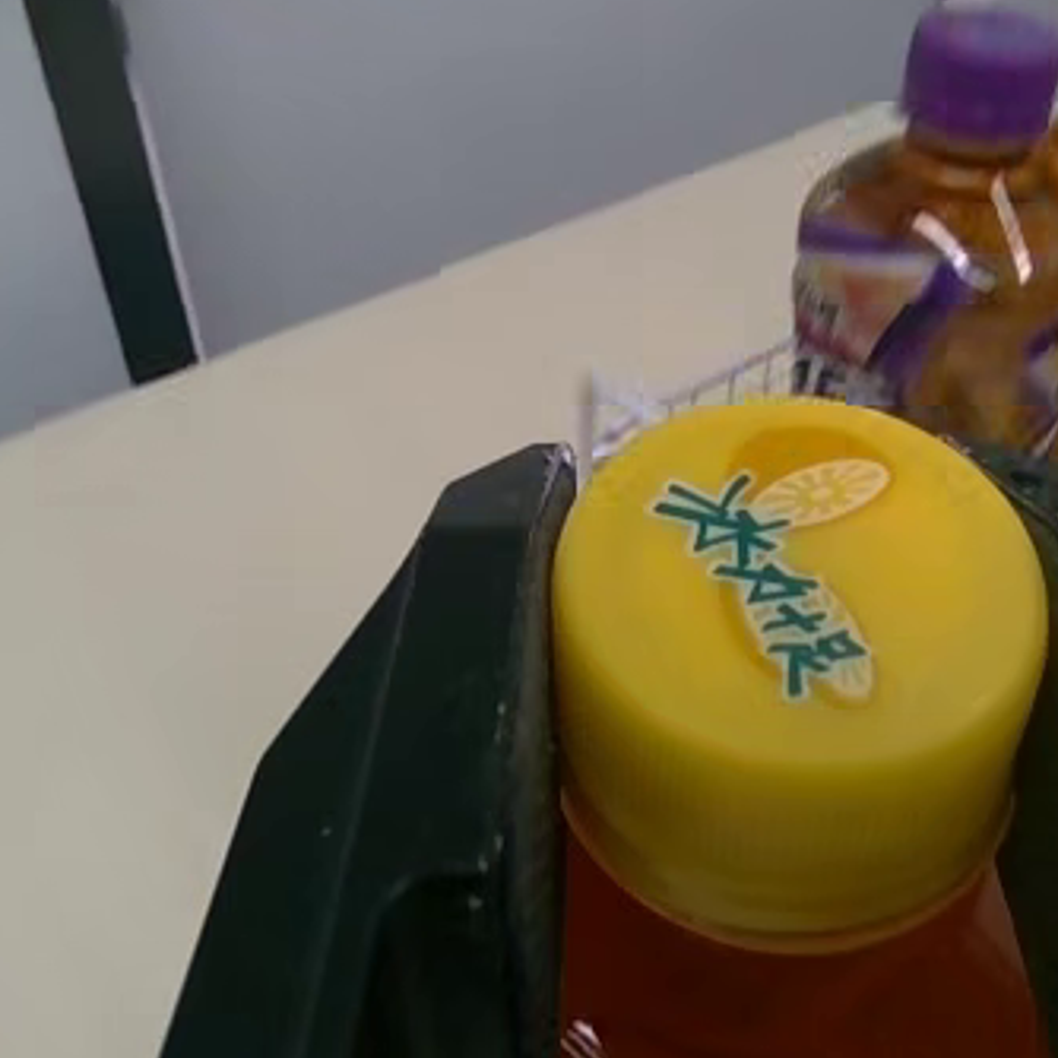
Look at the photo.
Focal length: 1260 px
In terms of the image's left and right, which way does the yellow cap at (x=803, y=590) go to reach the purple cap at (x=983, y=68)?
Right
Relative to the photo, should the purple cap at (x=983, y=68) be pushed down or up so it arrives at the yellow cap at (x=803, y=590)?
Down
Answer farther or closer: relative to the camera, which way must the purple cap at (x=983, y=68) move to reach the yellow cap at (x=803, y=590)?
Closer
